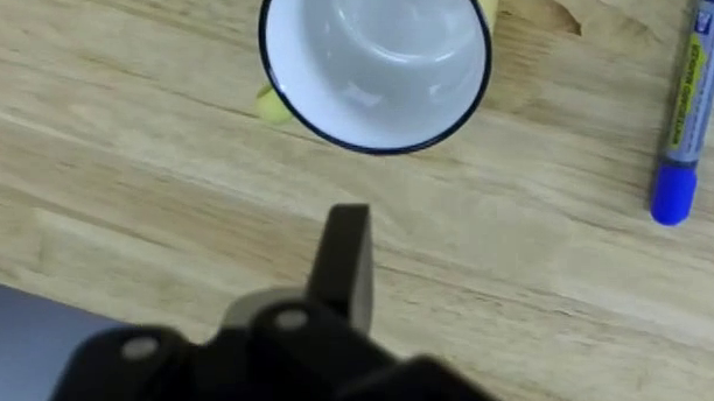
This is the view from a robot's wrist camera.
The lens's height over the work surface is 403 mm.
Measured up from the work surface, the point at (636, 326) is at 0 mm.
